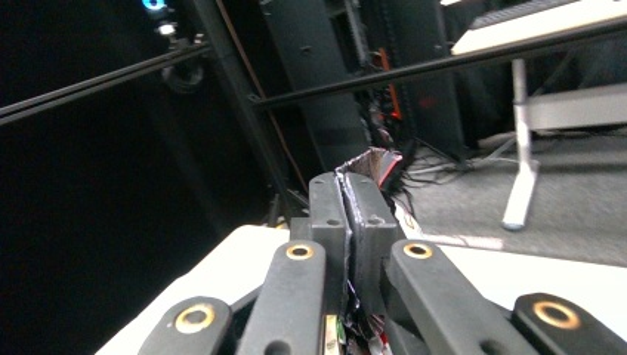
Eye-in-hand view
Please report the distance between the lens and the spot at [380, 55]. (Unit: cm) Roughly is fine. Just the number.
182

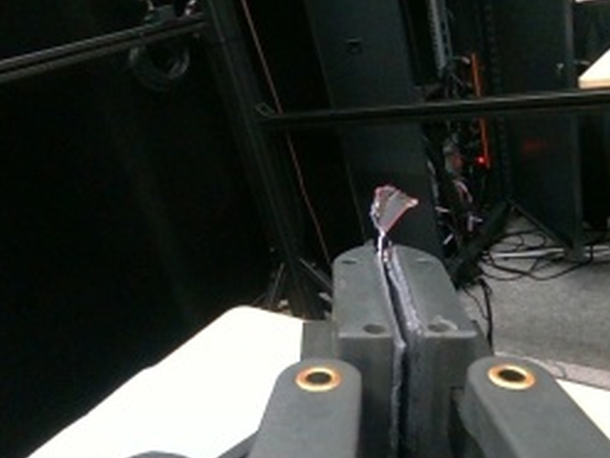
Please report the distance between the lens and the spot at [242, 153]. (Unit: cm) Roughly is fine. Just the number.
156

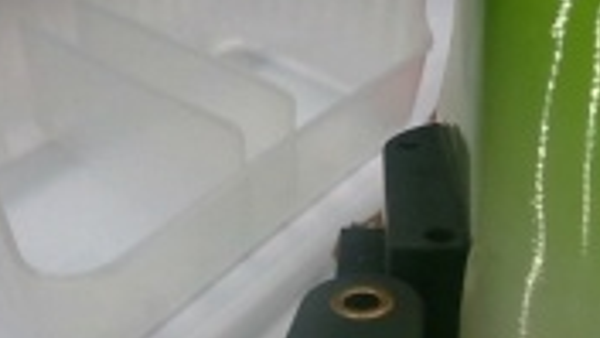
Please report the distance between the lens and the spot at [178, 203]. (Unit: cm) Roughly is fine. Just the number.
32

